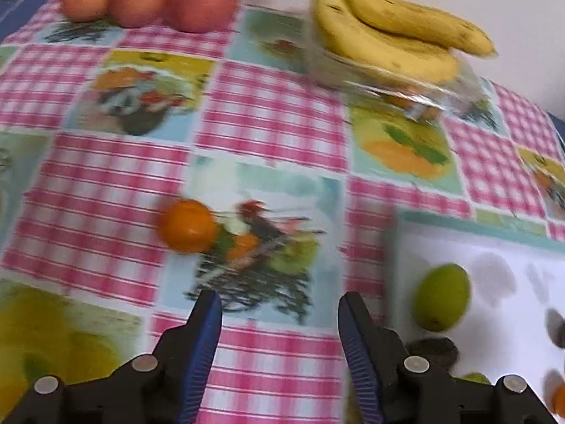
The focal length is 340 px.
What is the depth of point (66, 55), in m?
0.29
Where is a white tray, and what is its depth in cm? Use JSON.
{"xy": [528, 280], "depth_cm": 25.1}
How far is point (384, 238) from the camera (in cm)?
24.6
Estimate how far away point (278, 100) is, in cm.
29.5
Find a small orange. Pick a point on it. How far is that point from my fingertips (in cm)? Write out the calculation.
Where the fingertips would meet: at (275, 297), depth ≈ 13.1 cm
Small orange: at (188, 228), depth ≈ 19.9 cm
Forward = object depth - fingertip depth = 19.9 - 13.1 = 6.8 cm
Right of the fingertips ≈ -5.2 cm
Down from the fingertips ≈ -2.3 cm
Straight-line distance = √(forward² + right² + down²) = √(6.8² + (-5.2)² + (-2.3)²) = 8.9 cm
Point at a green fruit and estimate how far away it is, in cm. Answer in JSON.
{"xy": [441, 298], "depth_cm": 19.3}
